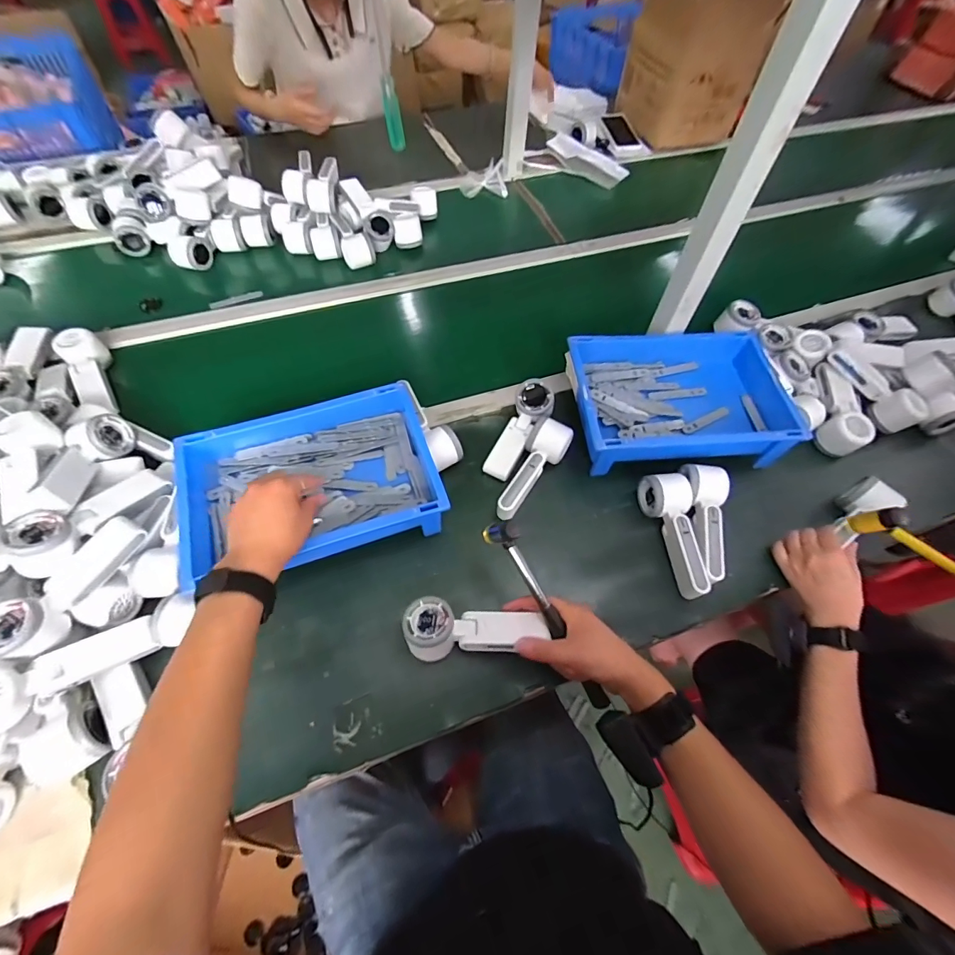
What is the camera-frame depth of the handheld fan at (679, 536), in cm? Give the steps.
Edge pixels: (659, 474), (687, 600)
Physical span across the view ≈ 17.1 cm
Apparent span = sqrt((687 - 659)^2 + (600 - 474)^2) = 129 px
Focal length ≈ 430 px
Distance from the camera = focal length * physical span / apparent span = 430 * 17.1 / 129 = 57.0 cm
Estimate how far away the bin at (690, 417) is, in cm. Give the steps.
Edge pixels: (577, 411), (794, 401)
Physical span across the view ≈ 33.9 cm
Apparent span = sqrt((794 - 577)^2 + (411 - 401)^2) = 217 px
Distance from the camera = focal length * physical span / apparent span = 430 * 33.9 / 217 = 67.2 cm
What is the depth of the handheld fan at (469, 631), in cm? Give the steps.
Edge pixels: (403, 635), (543, 615)
Physical span across the view ≈ 16.6 cm
Apparent span = sqrt((543 - 403)^2 + (635 - 615)^2) = 141 px
Distance from the camera = focal length * physical span / apparent span = 430 * 16.6 / 141 = 50.6 cm
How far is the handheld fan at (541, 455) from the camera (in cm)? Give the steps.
Edge pixels: (559, 422), (508, 520)
Physical span across the view ≈ 15.9 cm
Apparent span = sqrt((559 - 508)^2 + (520 - 422)^2) = 110 px
Distance from the camera = focal length * physical span / apparent span = 430 * 15.9 / 110 = 62.2 cm
